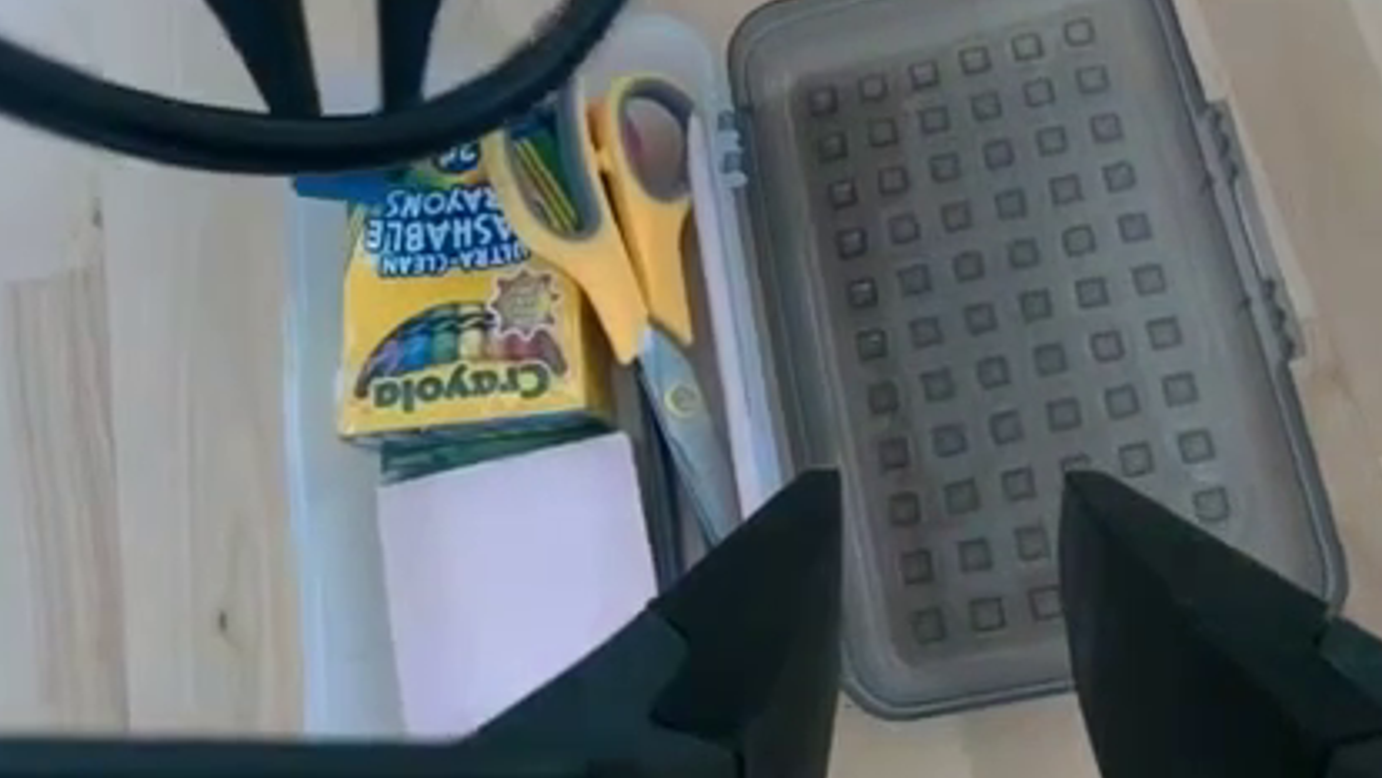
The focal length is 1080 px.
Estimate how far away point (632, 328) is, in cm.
29.7
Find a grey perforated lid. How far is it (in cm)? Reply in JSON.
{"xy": [1026, 325], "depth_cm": 32.3}
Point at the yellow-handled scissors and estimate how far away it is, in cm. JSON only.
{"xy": [602, 208], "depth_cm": 30.3}
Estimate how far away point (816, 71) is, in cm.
34.9
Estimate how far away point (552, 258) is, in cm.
29.6
